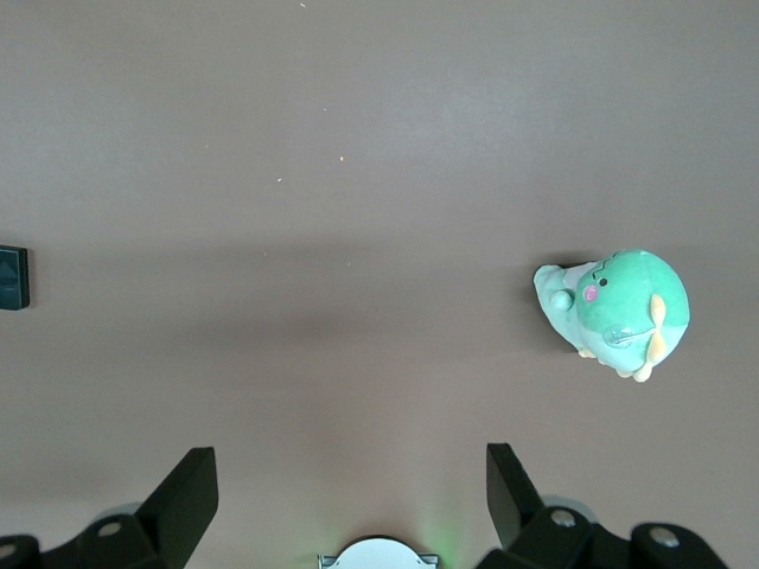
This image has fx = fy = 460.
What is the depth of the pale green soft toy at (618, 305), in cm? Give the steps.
Real size ≈ 13.3 cm
Endpoints: (575, 267), (671, 351)
Size in pixels = √((671 − 575)² + (351 − 267)²) = 128 px
Distance from the camera = focal length × real size / size in pixels = 460 × 13.3 / 128 = 47.8 cm
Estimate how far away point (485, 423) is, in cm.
65.2
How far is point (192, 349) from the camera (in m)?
0.629
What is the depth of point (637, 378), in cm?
46.1
